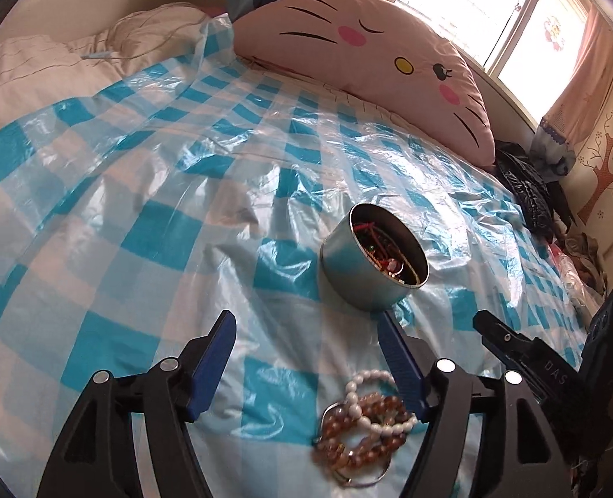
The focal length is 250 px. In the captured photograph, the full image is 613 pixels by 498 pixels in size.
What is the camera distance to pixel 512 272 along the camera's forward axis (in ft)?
1.18

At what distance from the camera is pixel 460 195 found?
565 mm

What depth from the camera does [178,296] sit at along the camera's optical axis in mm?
159

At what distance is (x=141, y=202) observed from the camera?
18.4 cm

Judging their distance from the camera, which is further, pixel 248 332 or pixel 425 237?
pixel 425 237

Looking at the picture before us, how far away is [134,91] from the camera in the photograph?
26.3cm

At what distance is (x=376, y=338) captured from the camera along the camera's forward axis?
0.663 ft

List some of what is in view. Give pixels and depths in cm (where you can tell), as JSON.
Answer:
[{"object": "beige quilt", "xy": [60, 64]}, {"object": "pink cat-face pillow", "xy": [369, 56], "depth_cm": 61.8}, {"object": "blue-checked plastic sheet", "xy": [142, 228], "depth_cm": 17.4}, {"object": "round metal tin", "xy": [372, 265], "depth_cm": 19.1}]

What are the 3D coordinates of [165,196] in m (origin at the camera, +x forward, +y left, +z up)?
(0.201, 0.128, 0.047)

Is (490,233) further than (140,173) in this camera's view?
Yes

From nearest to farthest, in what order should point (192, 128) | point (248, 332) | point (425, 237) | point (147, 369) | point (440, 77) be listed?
point (147, 369) → point (248, 332) → point (192, 128) → point (425, 237) → point (440, 77)

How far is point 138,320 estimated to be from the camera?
5.24 inches

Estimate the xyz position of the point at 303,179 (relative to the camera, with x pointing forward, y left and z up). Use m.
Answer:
(0.292, 0.004, 0.083)

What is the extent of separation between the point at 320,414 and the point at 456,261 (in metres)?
0.27

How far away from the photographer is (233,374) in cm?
13.0

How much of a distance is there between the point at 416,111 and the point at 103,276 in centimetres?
91.4

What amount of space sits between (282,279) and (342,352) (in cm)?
7.4

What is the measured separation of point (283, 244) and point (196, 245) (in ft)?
0.25
